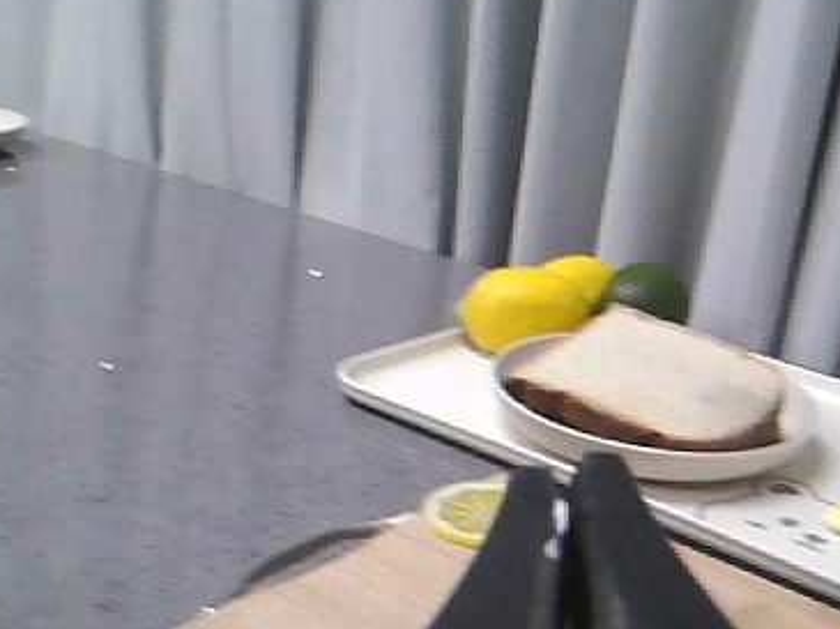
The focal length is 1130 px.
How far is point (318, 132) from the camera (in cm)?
115.0
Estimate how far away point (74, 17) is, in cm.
133.9
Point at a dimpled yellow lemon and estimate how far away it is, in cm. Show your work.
Position in the image: (514, 302)
Endpoints: (462, 319), (575, 287)
Span in the image = √((575 - 462)² + (319 - 287)²) = 117 px
Real span ≈ 8.0 cm
Distance = focal length · real span / span in the image = 1130 · 8.0 / 117 = 77.3 cm
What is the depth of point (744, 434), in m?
0.59
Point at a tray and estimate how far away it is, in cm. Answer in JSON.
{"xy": [760, 521], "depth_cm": 57.6}
